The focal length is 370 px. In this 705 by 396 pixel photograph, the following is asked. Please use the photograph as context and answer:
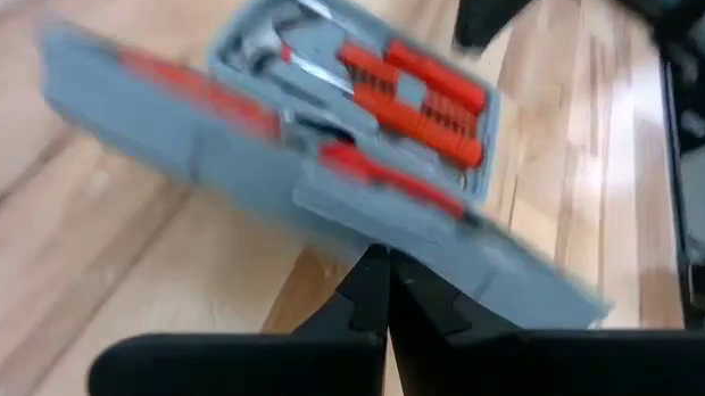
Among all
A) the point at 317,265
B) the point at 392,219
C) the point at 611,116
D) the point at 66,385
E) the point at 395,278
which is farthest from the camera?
the point at 611,116

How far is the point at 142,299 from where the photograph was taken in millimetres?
182

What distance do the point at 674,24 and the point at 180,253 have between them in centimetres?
70.3

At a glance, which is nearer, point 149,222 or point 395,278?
point 395,278

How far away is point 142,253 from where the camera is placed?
19.0 cm

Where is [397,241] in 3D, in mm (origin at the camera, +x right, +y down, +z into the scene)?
(13, 13, 109)

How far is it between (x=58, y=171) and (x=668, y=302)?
0.463 m

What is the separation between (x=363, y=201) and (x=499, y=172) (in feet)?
0.776

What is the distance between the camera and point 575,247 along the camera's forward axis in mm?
307

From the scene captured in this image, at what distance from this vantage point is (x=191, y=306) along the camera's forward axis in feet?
0.619

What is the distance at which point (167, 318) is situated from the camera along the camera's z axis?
0.183 meters

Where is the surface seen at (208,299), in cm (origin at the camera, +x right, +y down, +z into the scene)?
(-7.5, 5.3, 19.3)

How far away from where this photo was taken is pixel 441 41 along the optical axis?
35.5 centimetres

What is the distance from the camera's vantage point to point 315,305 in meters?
0.212

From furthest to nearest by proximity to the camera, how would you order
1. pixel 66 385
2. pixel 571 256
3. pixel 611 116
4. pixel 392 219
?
pixel 611 116 → pixel 571 256 → pixel 66 385 → pixel 392 219

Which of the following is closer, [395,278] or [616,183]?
[395,278]

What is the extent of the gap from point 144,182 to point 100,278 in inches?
2.15

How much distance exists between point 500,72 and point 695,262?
252mm

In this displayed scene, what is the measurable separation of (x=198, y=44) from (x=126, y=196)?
119 mm

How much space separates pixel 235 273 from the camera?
203 mm

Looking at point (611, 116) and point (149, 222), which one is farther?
point (611, 116)

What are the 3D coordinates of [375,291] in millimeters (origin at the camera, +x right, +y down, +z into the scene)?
(5, 19, 73)

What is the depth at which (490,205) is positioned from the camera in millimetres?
292
